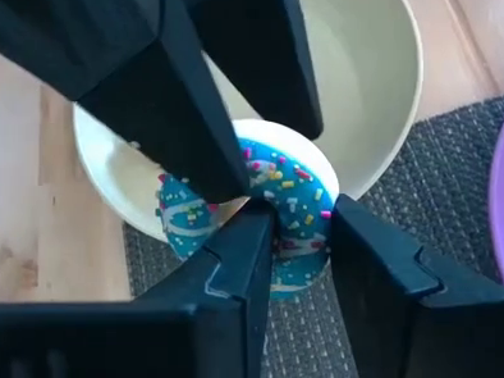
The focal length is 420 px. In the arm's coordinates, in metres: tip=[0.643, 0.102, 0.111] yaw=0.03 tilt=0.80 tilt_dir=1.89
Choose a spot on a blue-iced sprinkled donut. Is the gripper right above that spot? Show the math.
Blue-iced sprinkled donut: pixel (293, 180)
Going straight down, the gripper lands at: (308, 218)
Gap right in the picture: about 0.001 m
Gap up in the picture: about 0.004 m
Picture right, in the arm's axes = (cos(yaw), sin(yaw)) = (cos(0.03), sin(0.03)) = (1.000, 0.030)
Picture up, in the arm's axes = (-sin(yaw), cos(yaw)) = (-0.030, 1.000)
Move = gap right * picture right + gap up * picture up = 0.001 * (1.000, 0.030) + 0.004 * (-0.030, 1.000) = (0.001, 0.004) m
Goal = tip + move = (0.643, 0.102) + (0.001, 0.004) = (0.644, 0.106) m
Length of the move = sqrt(0.001^2 + 0.004^2) = 0.004 m
Lined up (within 0.02 m)? 0.004 < 0.02, so yes
